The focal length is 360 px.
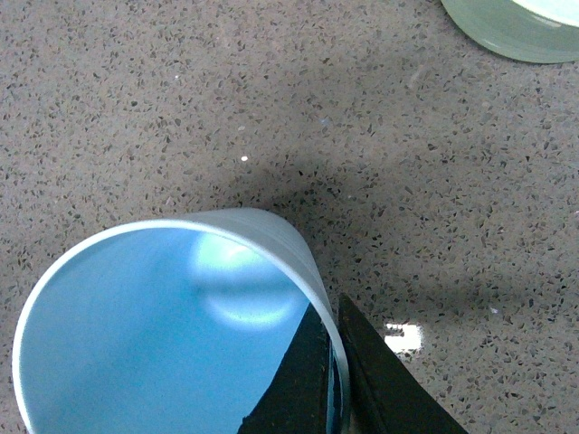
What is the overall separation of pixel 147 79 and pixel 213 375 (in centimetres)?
13.8

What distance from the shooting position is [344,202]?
160mm

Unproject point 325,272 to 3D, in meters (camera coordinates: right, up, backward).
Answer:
(0.015, -0.023, -0.159)

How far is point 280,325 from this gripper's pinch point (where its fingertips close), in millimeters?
56

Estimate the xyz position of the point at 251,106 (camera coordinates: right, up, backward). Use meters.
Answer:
(-0.018, 0.053, -0.166)

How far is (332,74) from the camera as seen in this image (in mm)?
164

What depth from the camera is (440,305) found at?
154 mm

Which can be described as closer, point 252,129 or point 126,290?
point 126,290

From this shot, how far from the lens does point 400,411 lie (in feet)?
0.197

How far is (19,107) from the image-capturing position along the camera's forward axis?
17.9 cm

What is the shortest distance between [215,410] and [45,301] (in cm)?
6.4

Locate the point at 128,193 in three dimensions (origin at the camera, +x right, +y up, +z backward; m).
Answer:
(-0.076, 0.013, -0.170)

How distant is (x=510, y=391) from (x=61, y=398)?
164 mm

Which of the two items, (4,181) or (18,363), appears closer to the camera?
(18,363)

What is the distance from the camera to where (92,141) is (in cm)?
17.4

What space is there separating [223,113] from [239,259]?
0.224ft

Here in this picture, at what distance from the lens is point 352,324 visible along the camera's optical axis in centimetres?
8.4

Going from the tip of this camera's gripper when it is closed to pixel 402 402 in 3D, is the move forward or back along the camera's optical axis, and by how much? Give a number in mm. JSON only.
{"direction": "back", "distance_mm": 38}

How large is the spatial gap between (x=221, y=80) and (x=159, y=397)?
134mm

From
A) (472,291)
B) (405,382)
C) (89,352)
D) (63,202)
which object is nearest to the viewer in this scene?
(405,382)

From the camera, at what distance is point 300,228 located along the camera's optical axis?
161 millimetres

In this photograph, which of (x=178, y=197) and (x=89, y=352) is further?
(x=178, y=197)

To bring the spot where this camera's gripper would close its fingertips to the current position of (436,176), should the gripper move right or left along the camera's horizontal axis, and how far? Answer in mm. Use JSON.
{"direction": "right", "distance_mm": 56}

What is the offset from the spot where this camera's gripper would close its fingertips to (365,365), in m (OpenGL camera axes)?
(0.007, -0.006, 0.030)

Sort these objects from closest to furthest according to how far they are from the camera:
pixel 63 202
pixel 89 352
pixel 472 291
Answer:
pixel 89 352
pixel 472 291
pixel 63 202

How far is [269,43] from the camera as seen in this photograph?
0.549ft

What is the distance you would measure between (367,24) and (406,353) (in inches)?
5.81
